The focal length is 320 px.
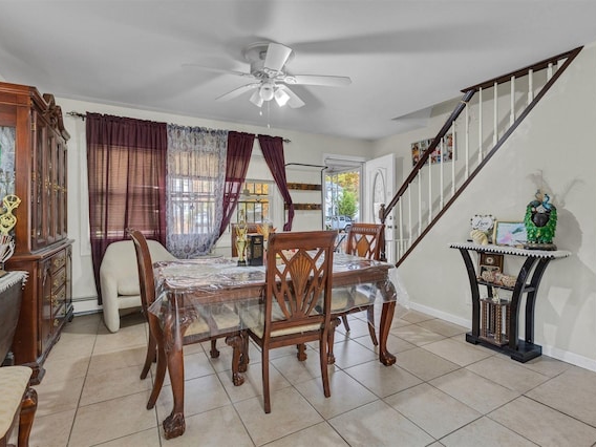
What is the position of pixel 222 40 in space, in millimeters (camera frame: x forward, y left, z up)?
(2400, 559, 1372)

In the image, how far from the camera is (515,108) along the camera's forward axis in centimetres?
334

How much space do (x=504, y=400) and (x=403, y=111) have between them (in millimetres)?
3321

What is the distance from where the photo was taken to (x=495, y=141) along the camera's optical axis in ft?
10.0

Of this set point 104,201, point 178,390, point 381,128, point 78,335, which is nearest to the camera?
point 178,390

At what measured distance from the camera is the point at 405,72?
117 inches

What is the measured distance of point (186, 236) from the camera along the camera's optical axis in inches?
166

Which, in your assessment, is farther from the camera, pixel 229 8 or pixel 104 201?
pixel 104 201

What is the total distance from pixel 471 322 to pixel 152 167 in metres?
4.06

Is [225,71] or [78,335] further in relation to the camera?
[78,335]

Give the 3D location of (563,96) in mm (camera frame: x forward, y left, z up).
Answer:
(2501, -2151, 1030)

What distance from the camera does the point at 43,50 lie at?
2612 millimetres

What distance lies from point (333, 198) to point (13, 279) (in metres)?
5.85

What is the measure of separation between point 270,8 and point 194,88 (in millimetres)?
1611

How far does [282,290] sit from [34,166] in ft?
7.11

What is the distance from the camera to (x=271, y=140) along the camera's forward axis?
189 inches

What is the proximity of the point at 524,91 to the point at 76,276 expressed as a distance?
5.42m

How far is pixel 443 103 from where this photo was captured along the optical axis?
421cm

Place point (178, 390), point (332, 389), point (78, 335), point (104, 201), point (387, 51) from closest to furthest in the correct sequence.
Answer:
1. point (178, 390)
2. point (332, 389)
3. point (387, 51)
4. point (78, 335)
5. point (104, 201)

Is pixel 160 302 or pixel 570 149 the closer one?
pixel 160 302

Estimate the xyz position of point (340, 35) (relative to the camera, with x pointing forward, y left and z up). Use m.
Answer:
(2.32, -0.31, 1.38)

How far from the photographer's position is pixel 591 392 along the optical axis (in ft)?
6.69

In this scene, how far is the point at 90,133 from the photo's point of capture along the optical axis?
376 cm
